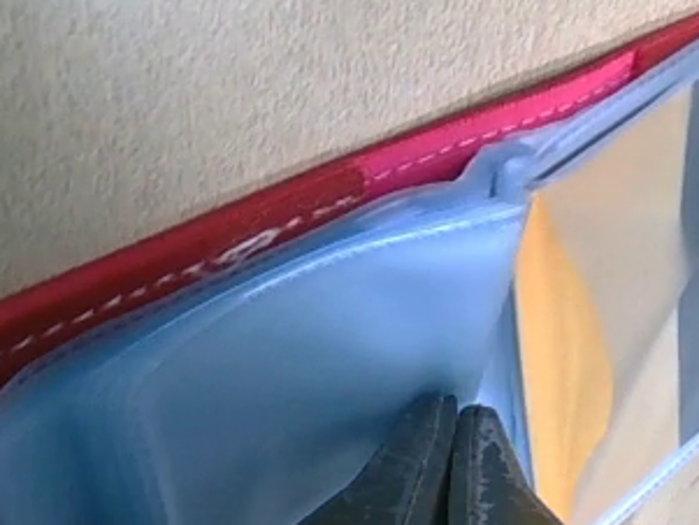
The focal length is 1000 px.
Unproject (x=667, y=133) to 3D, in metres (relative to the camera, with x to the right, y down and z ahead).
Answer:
(0.047, -0.019, 0.144)

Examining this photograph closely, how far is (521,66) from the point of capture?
12.2 cm

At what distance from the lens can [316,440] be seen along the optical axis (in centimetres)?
13.1

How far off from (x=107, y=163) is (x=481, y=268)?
53 millimetres

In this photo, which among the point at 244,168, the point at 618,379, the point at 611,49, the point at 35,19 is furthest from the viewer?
the point at 618,379

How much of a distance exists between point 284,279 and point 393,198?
17 mm

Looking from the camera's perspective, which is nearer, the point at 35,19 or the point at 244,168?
the point at 35,19

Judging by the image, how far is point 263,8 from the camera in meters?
0.10

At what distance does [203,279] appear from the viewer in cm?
11.1

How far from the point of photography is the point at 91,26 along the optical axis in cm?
8.9

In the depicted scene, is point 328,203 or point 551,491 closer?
point 328,203

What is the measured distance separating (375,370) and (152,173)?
4.3 centimetres

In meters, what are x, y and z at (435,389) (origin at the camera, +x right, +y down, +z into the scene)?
(0.012, 0.018, 0.140)

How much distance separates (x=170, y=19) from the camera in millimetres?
93

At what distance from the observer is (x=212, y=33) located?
0.314ft

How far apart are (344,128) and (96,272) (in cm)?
3.0

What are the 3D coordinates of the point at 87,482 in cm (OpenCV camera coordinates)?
(-2.7, 2.3, 11.1)

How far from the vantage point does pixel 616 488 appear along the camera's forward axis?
0.21 metres

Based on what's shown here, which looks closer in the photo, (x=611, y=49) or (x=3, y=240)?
(x=3, y=240)

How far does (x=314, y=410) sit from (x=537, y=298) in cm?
3.9

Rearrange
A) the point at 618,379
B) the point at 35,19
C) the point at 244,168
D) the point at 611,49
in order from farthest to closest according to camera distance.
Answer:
the point at 618,379, the point at 611,49, the point at 244,168, the point at 35,19

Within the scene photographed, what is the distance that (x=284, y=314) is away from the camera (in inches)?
4.58

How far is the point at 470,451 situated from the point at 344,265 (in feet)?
0.09
